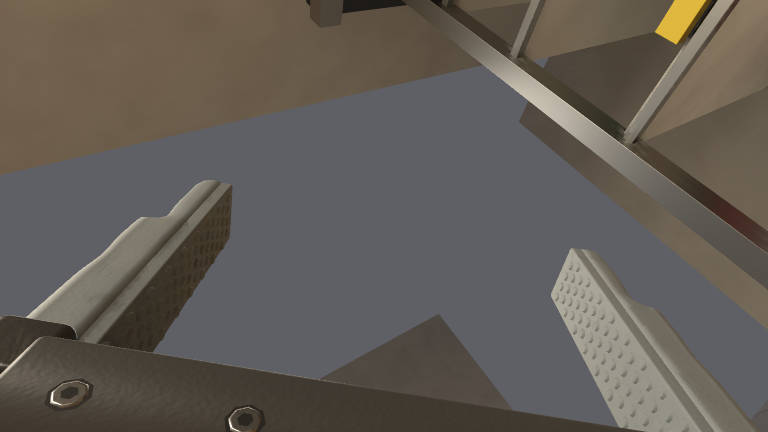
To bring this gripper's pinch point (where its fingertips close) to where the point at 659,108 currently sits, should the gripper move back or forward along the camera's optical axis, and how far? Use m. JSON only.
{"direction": "forward", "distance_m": 1.003}

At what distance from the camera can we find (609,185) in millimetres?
3798

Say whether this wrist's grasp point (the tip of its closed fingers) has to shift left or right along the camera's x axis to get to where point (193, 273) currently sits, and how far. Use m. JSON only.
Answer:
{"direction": "left", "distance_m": 0.056}

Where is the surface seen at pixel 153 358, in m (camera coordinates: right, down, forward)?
(-0.031, 0.019, 0.061)

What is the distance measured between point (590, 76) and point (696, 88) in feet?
8.593

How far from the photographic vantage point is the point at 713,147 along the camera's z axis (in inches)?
120.84

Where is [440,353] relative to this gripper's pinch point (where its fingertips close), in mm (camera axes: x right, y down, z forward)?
(837, 2040, 6681)

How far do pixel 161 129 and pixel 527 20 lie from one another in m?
1.768

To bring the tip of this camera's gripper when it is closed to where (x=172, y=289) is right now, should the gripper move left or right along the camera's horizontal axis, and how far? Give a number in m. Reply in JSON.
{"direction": "left", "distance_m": 0.055}

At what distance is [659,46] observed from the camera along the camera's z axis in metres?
3.145

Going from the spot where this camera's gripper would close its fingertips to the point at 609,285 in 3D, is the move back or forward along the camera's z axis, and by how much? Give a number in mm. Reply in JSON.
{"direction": "back", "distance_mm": 20}

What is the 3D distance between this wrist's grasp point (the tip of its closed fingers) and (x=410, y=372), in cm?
679.4

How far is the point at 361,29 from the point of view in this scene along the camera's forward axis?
98.82 inches

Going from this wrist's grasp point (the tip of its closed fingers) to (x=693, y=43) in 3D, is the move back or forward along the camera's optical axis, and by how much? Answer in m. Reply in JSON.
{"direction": "forward", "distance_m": 0.883}

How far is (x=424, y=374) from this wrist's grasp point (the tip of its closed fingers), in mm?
6833

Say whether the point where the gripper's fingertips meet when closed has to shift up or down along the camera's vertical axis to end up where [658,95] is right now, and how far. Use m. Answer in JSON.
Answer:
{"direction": "up", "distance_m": 0.306}

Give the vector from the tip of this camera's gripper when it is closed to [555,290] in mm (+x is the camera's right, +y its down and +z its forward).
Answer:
(53, 17, 4)

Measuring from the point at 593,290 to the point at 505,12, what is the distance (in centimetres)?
333.8

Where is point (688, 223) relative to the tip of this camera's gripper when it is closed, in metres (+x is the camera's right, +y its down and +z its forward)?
(0.753, 0.010, 0.990)

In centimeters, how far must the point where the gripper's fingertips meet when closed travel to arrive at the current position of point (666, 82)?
121.7
